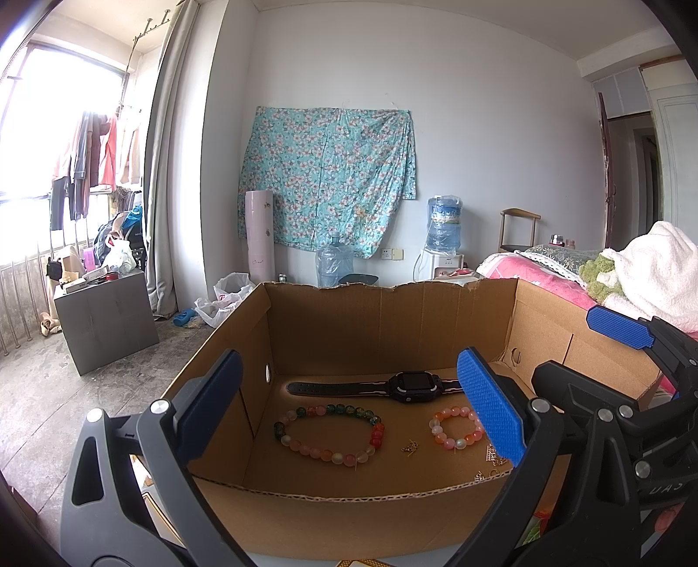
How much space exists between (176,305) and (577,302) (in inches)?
96.28

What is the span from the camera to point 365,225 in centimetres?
243.9

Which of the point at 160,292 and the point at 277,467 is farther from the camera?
the point at 160,292

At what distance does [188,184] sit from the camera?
160.9cm

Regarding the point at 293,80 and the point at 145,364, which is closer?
the point at 145,364

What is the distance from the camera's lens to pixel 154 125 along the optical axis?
1335mm

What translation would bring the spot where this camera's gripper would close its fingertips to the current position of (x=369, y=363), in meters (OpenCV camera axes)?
(0.026, 0.076, 0.214)

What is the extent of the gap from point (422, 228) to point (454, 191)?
0.47 m

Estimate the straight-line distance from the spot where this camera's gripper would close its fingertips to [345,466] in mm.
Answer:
156

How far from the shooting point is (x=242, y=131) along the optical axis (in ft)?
7.08

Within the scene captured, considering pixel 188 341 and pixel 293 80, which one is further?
pixel 293 80

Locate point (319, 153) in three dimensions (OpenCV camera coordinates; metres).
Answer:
(-0.281, -1.160, 2.243)

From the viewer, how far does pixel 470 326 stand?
1.118ft

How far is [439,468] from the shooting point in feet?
0.63

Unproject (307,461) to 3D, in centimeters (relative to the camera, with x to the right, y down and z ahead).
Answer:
(-4.0, 17.1, 20.9)

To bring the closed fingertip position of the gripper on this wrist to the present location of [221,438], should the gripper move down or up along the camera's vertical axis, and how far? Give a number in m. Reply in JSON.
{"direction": "down", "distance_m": 0.083}

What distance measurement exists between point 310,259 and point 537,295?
233.7cm

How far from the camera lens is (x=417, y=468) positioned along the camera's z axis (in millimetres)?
196

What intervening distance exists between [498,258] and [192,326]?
198.4 centimetres

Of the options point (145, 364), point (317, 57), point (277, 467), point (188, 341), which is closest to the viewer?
point (277, 467)

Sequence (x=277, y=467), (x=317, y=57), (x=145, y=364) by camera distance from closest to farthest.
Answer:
(x=277, y=467), (x=145, y=364), (x=317, y=57)

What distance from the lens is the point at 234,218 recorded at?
2294 millimetres

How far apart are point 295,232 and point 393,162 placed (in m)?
1.12

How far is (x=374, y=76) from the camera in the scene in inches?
79.49

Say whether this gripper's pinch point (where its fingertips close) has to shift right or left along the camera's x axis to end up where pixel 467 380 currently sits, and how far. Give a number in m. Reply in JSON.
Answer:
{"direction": "right", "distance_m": 0.056}

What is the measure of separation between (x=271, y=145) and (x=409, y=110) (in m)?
1.34

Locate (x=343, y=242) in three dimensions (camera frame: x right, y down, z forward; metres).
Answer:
(-0.066, -0.350, 2.448)
